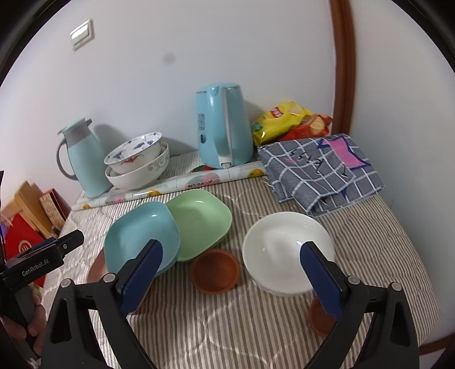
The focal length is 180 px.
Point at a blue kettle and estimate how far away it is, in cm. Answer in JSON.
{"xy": [225, 128], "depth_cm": 31.6}
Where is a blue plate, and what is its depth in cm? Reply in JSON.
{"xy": [136, 236], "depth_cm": 27.2}
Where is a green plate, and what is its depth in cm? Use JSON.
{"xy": [199, 224], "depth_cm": 32.7}
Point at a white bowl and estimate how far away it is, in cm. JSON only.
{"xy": [284, 250], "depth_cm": 24.8}
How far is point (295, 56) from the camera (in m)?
0.387
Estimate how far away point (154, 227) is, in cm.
27.5
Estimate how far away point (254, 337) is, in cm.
17.1
